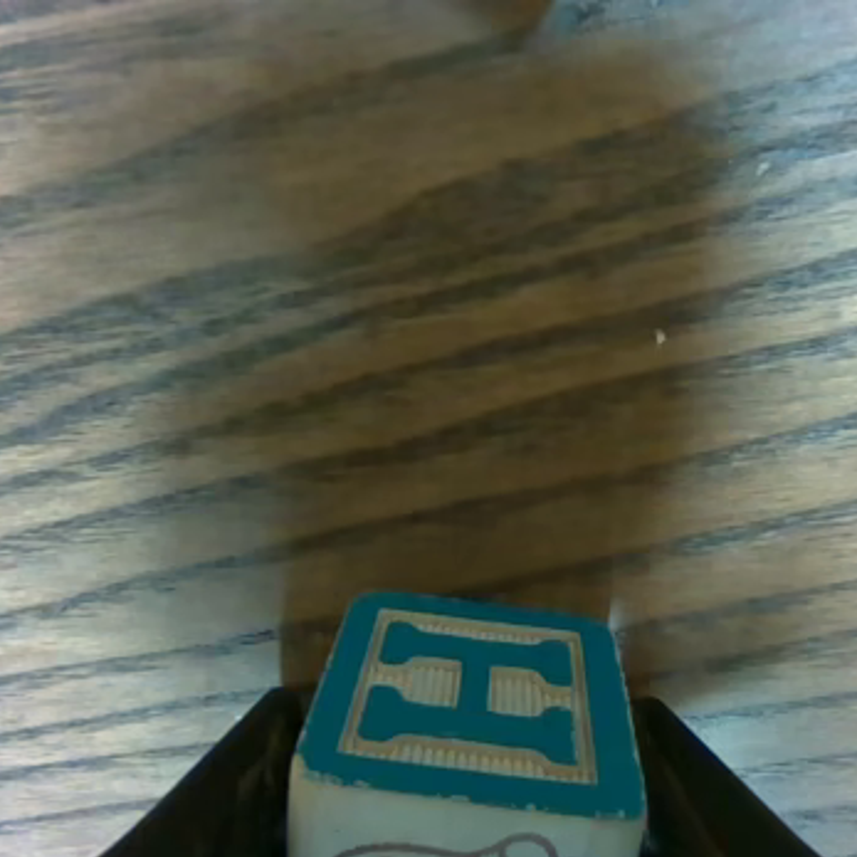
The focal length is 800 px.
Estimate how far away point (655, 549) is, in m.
0.089
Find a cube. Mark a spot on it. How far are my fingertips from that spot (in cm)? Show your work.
Where the fingertips would meet: at (482, 735), depth: about 9.5 cm
Cube: at (468, 786), depth: about 6.6 cm
Forward = object depth - fingertip depth = 6.6 - 9.5 = -2.9 cm
Right of the fingertips: about -0.1 cm
Down from the fingertips: about -0.6 cm
Total distance = sqrt(forward^2 + right^2 + down^2) = sqrt((-2.9)^2 + (-0.1)^2 + (-0.6)^2) = 3.0 cm
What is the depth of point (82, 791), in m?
0.105
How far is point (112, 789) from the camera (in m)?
0.105
